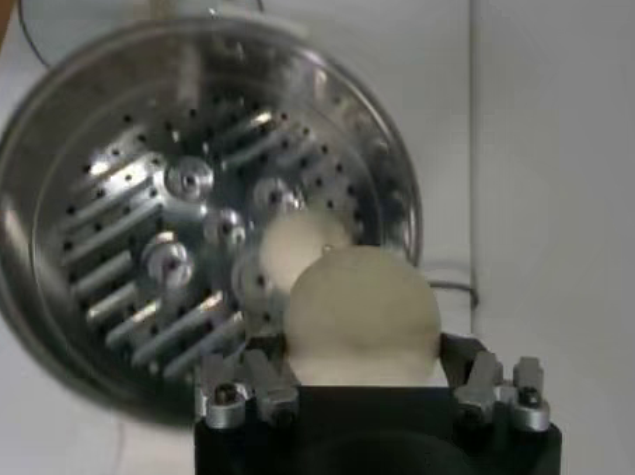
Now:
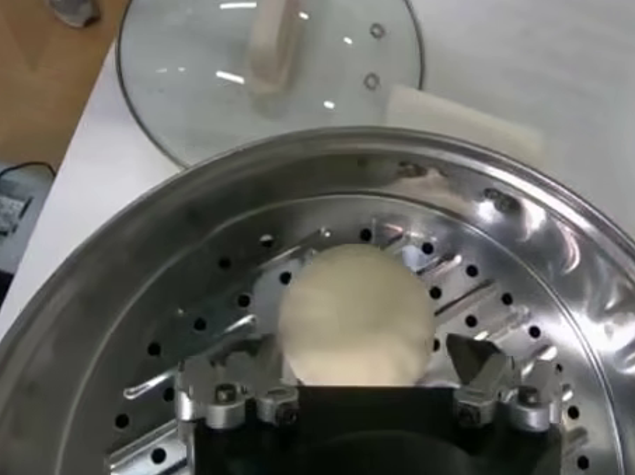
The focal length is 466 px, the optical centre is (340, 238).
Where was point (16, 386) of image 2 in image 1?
[12, 152]
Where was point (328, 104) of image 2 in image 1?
hidden
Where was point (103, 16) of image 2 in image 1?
out of view
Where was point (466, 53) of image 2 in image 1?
[293, 11]
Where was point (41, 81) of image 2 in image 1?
out of view
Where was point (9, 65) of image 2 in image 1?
out of view
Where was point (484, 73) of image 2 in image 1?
[308, 24]
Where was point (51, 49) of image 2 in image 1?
out of view
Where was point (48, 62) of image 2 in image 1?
out of view
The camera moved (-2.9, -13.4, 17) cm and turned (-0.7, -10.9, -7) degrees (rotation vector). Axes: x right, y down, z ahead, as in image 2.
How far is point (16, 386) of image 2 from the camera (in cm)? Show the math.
Match in image 1: (12, 152)
Lens distortion: small
With the camera's turn undone = (12, 152) rotated by (0.7, 10.9, 7) degrees = (141, 125)
Parallax in y = 125 - 386 = -261 px
Pixels from centre = 125 - 238 = -113 px
Depth = (focal length · move down - pixels from centre · move ahead) / parallax = (466 · (-13.4) - (-113) · 17) / (-261) = (-6244.4 - (-1921)) / (-261) = -4323.4 / (-261) = 16.6 cm
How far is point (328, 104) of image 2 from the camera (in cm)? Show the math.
Match in image 1: hidden, so can't triangulate
Depth by eye ≈ 43.0 cm
